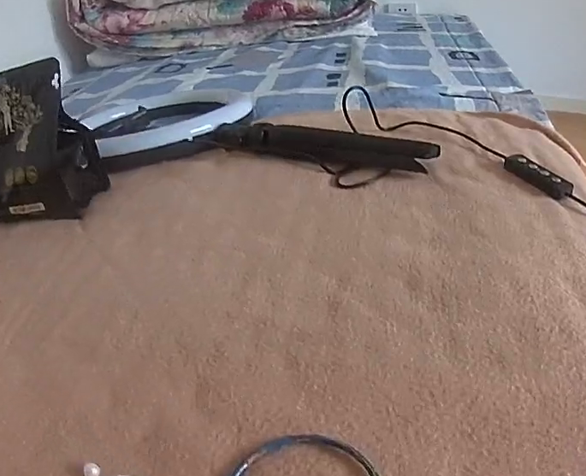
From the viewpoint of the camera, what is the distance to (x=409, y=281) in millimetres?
324

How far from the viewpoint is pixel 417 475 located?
0.206m

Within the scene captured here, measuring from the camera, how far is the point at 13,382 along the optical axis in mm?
289

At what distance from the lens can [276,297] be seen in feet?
1.070

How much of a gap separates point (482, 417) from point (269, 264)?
18.2 cm

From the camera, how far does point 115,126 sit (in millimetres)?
658

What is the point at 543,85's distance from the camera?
1.544 m

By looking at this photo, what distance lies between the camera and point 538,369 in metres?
0.248

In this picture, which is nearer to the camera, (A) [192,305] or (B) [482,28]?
(A) [192,305]

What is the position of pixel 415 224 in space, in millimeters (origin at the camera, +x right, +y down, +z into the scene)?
(90, -11, 386)

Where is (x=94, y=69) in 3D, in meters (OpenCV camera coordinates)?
(-0.512, -0.443, 1.240)

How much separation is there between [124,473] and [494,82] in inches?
30.28

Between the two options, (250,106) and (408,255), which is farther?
(250,106)

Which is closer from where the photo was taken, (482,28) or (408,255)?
(408,255)

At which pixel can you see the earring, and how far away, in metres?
[91, 473], 0.223 metres

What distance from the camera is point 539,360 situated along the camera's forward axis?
9.95 inches

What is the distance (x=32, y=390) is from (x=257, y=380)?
0.141 metres

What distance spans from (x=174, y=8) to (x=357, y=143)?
34.59 inches
